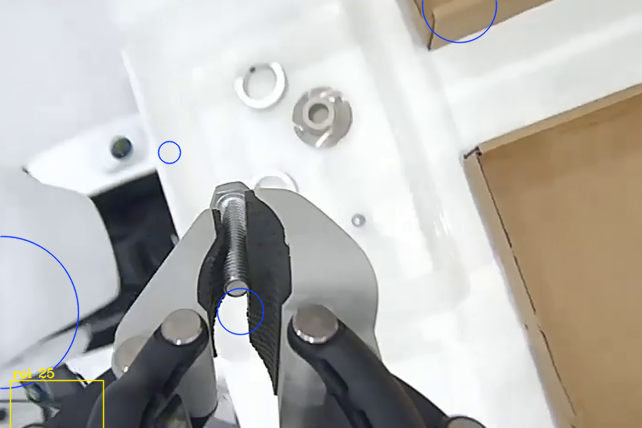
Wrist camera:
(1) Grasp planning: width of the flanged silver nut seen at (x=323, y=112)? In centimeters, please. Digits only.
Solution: 5.5
